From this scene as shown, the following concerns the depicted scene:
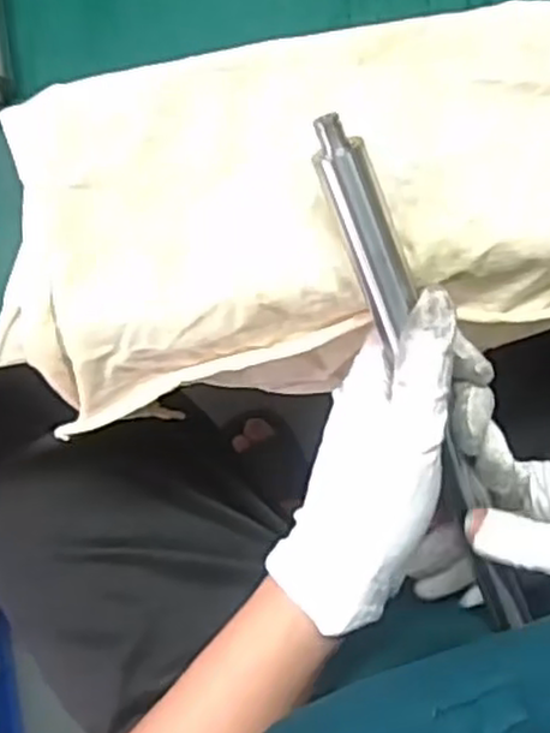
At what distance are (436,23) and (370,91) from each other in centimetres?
3.6

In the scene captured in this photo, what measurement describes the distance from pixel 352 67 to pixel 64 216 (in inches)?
4.78

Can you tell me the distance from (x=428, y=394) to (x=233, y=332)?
0.079 metres

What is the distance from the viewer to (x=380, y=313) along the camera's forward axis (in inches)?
12.25

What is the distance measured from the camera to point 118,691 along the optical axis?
0.440 meters

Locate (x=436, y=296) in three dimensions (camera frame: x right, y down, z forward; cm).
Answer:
(5.9, -2.6, 29.6)

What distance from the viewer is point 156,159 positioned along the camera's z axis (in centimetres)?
31.6

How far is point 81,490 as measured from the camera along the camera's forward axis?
49.1 centimetres

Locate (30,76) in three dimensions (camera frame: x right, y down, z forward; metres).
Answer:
(-0.093, -0.113, 0.333)

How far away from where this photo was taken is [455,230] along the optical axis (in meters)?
0.311

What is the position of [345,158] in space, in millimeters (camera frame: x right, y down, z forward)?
(25, -71, 282)

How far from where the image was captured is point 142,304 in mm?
319

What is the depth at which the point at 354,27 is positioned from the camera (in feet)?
1.076

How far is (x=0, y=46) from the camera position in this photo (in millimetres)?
333

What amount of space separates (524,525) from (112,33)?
0.852 ft

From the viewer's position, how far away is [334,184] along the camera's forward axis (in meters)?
0.286
